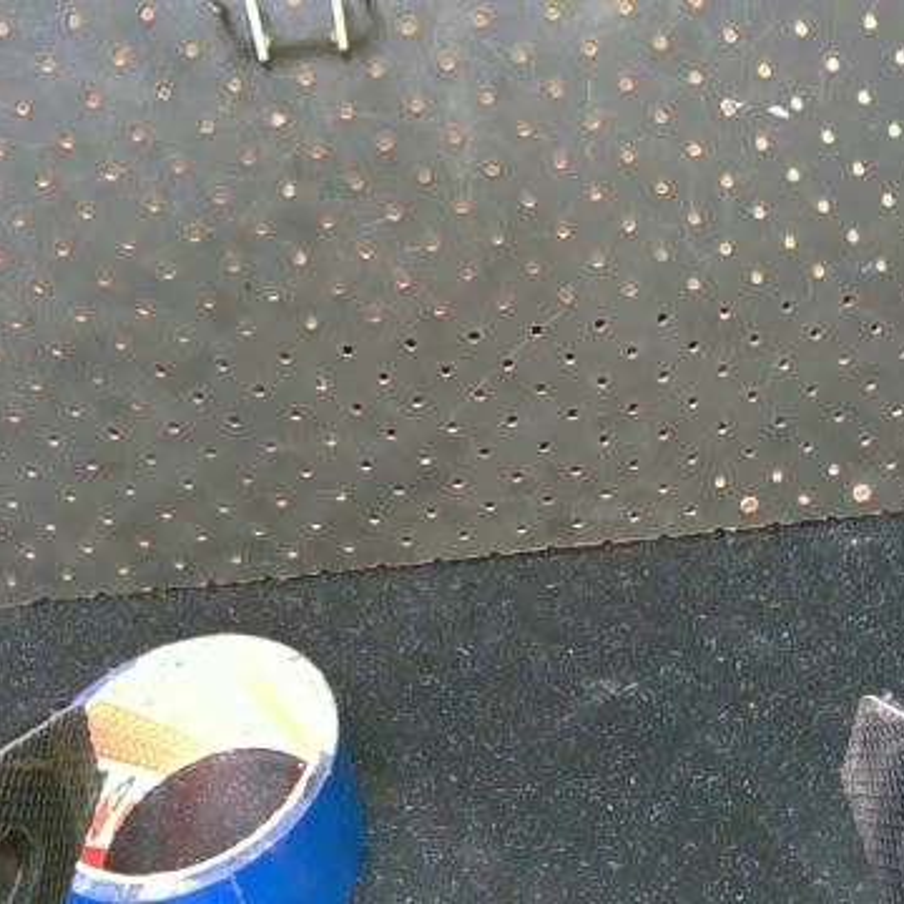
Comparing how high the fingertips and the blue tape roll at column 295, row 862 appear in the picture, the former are higher.
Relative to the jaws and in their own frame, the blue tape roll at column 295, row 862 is 4.8 cm to the left, 12.1 cm down and 6.5 cm forward.
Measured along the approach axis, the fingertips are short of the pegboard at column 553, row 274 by 24.8 cm.
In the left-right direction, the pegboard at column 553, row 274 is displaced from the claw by 2.7 cm to the right.
